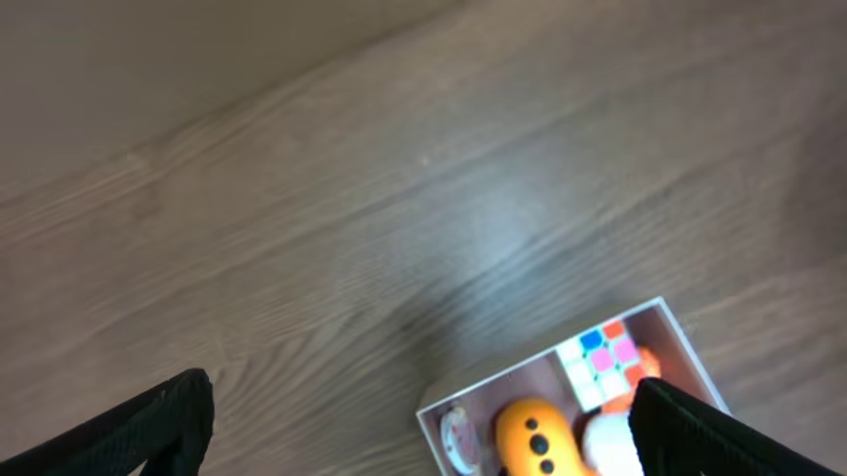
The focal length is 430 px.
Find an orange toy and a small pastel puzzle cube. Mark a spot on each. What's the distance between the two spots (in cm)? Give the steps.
Orange toy: pixel (536, 444), depth: about 31.4 cm
Small pastel puzzle cube: pixel (598, 355), depth: about 32.9 cm
Offset in the image plane: about 8.1 cm
Depth offset = 32.9 - 31.4 = 1.5 cm
Straight-line distance = sqrt(offset in the image plane^2 + depth offset^2) = sqrt(8.1^2 + 1.5^2) = 8.2 cm
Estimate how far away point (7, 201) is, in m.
0.449
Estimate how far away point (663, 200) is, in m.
0.397
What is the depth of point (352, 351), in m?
0.403
